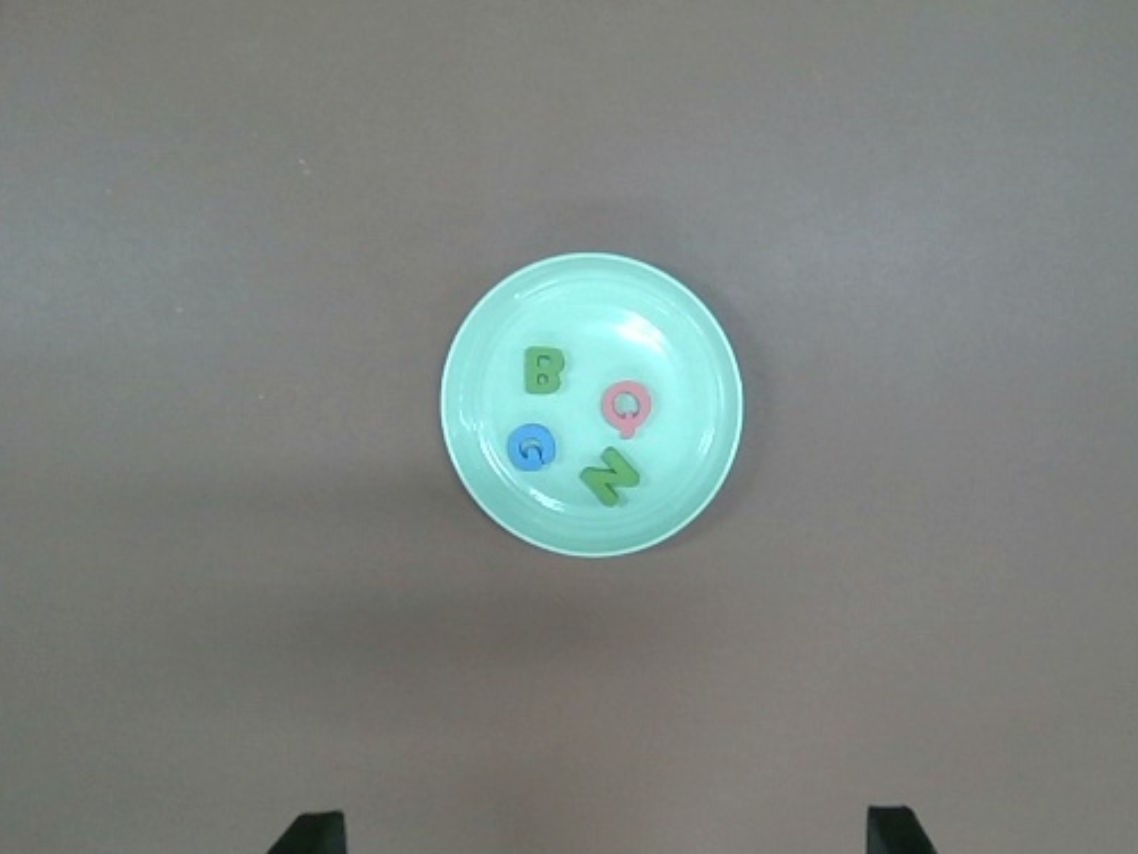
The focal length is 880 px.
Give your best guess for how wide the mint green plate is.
About 0.196 metres

